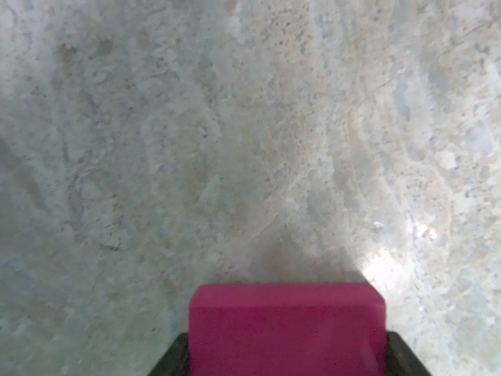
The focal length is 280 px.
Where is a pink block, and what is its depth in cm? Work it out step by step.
Location: (275, 338)
Edge pixels: (189, 342), (385, 337)
Span in pixels = √((385 - 189)² + (342 - 337)²) = 196 px
Actual span ≈ 5.7 cm
Distance from the camera = focal length · actual span / span in pixels = 280 · 5.7 / 196 = 8.1 cm
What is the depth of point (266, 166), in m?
0.099
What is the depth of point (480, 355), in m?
0.101
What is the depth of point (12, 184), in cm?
9.8
